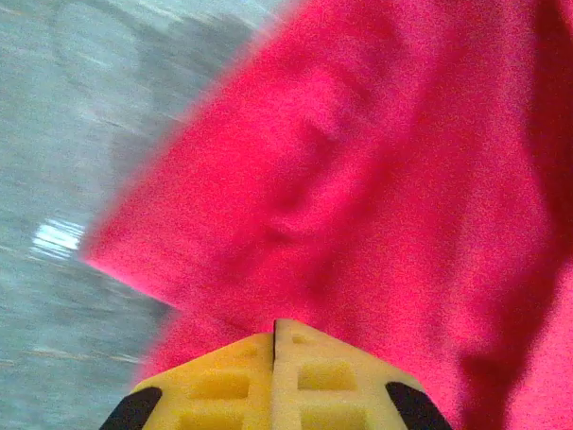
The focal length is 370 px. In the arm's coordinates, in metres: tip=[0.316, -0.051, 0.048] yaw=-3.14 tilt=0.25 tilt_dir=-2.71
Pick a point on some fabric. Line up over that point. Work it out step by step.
Fabric: at (367, 186)
Going straight down, the gripper lands at: (250, 267)
Error right in the image: about 0.041 m
Error up in the image: about 0.026 m
Image right, in the arm's axes = (cos(yaw), sin(yaw)) = (cos(-3.14), sin(-3.14)) = (-1.000, -0.002)
Image up, in the arm's axes = (-sin(yaw), cos(yaw)) = (0.002, -1.000)
Move = error right * image right + error up * image up = 0.041 * (-1.000, -0.002) + 0.026 * (0.002, -1.000) = (-0.041, -0.026) m
Target = tip + move = (0.316, -0.051) + (-0.041, -0.026) = (0.275, -0.077) m
Length of the move = sqrt((-0.041)^2 + (-0.026)^2) = 0.049 m
Lined up to begin with (within 0.02 m)? 0.049 >= 0.02, so no
